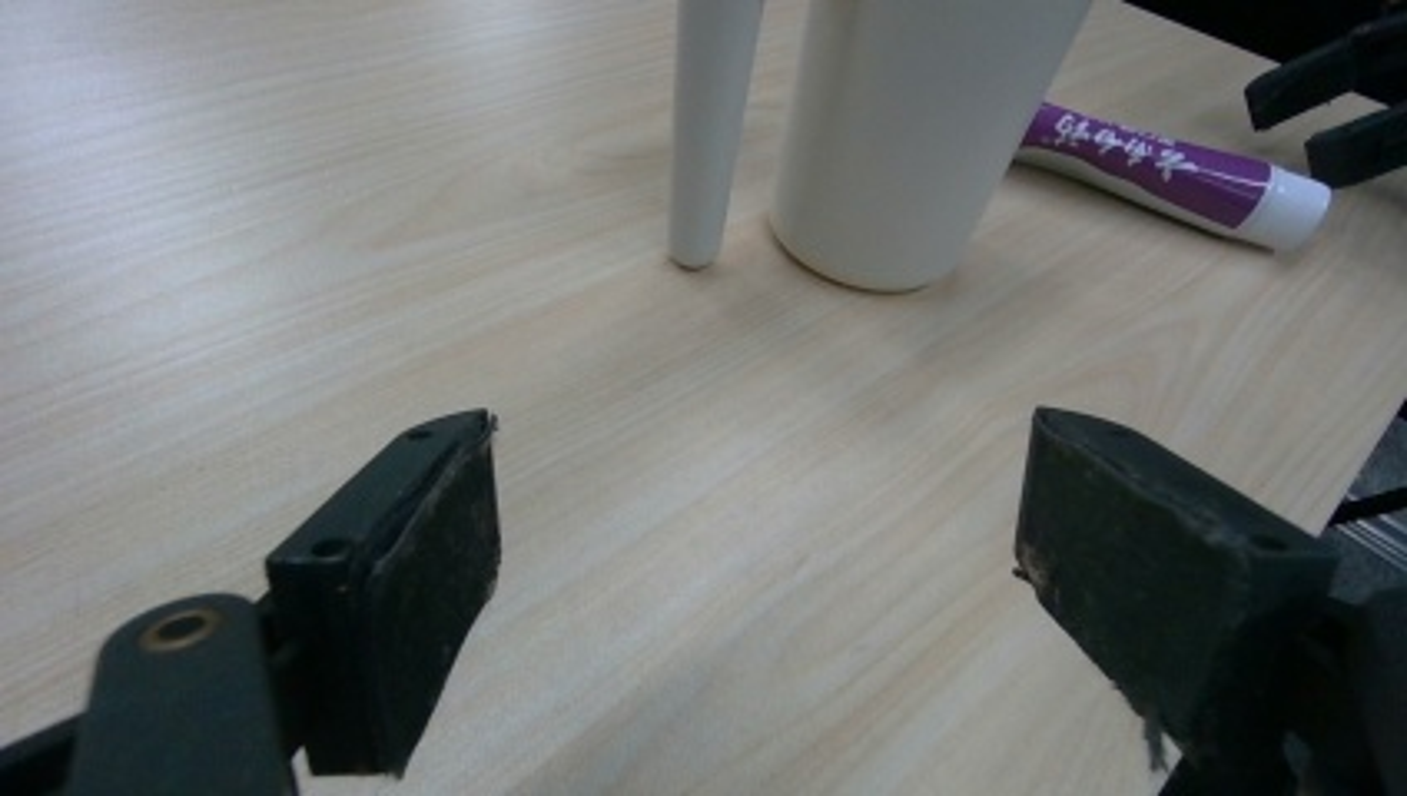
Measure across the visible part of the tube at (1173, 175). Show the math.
Actual span ≈ 2.8 cm
Opposite edges: (1163, 213), (1183, 140)
Apparent span = √((1183 − 1163)² + (213 − 140)²) = 76 px
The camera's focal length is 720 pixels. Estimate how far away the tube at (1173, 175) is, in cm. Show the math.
Distance from the camera = focal length × actual span / apparent span = 720 × 2.8 / 76 = 26.5 cm
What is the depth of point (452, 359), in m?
0.20
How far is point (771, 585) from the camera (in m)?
0.16
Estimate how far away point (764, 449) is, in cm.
19.1
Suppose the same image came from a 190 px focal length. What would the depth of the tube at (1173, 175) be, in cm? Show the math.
Distance from the camera = focal length × actual span / apparent span = 190 × 2.8 / 76 = 7.0 cm
